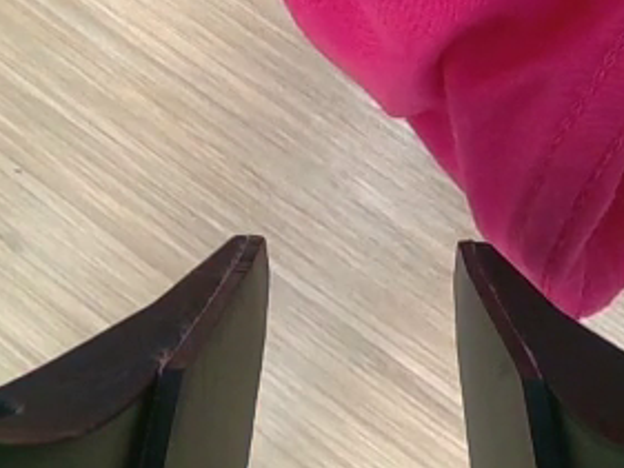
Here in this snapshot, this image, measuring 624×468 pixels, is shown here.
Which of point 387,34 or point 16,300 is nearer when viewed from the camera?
point 387,34

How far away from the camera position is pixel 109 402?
0.262 ft

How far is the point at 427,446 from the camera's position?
0.761 feet

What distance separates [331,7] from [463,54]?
26 mm

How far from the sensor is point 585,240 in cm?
15.5

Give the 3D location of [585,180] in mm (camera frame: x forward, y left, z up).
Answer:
(149, -48, 9)

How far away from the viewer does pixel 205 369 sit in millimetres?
99

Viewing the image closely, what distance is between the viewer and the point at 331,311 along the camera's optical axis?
0.228 metres

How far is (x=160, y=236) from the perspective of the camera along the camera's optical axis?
243 mm

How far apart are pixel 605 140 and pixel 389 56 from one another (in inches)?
1.59

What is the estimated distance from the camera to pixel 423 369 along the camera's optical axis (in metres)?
0.223

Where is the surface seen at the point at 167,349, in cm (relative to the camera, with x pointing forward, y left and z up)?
(9.6, 1.5, -1.2)

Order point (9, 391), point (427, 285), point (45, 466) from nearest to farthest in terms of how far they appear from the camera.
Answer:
1. point (45, 466)
2. point (9, 391)
3. point (427, 285)

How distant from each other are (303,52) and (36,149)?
0.300ft

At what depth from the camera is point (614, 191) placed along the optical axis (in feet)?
0.495

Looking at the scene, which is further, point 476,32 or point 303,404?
point 303,404

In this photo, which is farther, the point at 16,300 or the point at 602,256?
the point at 16,300

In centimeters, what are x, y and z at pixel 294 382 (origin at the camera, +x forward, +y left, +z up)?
(24.3, 0.4, -4.0)

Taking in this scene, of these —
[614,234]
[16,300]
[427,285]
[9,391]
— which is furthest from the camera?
[16,300]

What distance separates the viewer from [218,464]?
11.0 cm

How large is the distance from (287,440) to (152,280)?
2.33 inches

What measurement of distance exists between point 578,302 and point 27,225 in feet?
0.548

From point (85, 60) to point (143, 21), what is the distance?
23 millimetres
